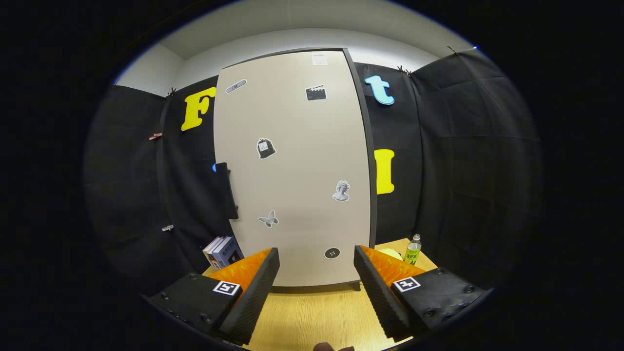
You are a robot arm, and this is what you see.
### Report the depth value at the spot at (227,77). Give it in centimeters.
26.9

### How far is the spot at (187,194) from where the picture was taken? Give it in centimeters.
65.7

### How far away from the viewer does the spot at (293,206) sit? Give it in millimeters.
333

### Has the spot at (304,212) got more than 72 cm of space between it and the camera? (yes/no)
No.

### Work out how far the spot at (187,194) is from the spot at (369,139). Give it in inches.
35.3

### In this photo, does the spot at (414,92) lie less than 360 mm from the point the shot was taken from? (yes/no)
No.

